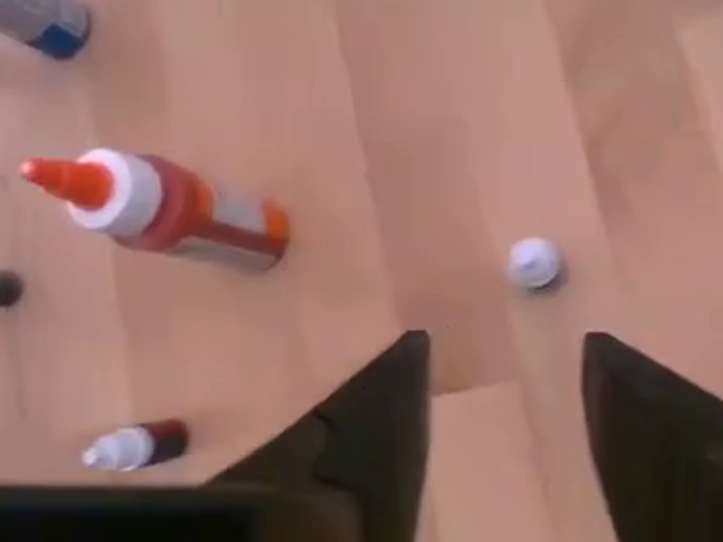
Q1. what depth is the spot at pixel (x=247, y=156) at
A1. Around 0.311 meters.

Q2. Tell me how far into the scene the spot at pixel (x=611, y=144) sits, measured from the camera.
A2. Looks like 0.244 meters.

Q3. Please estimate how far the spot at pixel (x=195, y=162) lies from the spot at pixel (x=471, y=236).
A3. Looks like 0.145 meters.

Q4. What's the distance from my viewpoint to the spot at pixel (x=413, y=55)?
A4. It's about 0.283 meters away.

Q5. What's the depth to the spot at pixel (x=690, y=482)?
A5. Depth: 0.065 meters.

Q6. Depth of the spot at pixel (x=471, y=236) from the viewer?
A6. Close to 0.262 meters.

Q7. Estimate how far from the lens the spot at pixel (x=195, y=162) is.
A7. 0.322 meters or so.

